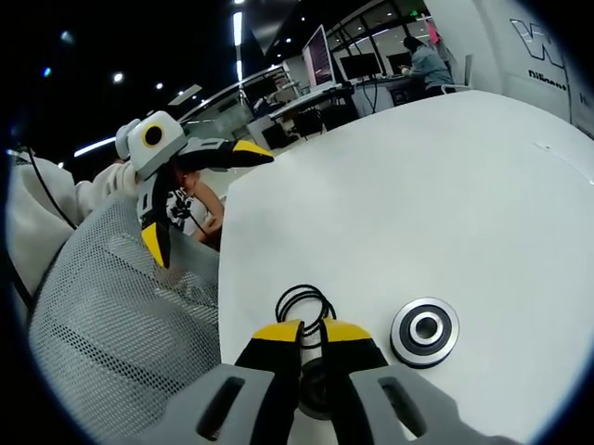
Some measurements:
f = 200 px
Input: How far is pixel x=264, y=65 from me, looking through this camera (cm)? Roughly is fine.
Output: 357 cm
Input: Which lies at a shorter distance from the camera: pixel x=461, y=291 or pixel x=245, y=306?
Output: pixel x=461, y=291
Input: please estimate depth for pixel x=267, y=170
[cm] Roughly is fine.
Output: 44 cm
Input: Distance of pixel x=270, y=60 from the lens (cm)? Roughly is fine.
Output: 352 cm
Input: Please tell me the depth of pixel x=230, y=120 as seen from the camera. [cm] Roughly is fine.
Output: 409 cm
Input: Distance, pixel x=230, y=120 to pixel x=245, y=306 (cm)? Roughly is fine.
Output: 509 cm
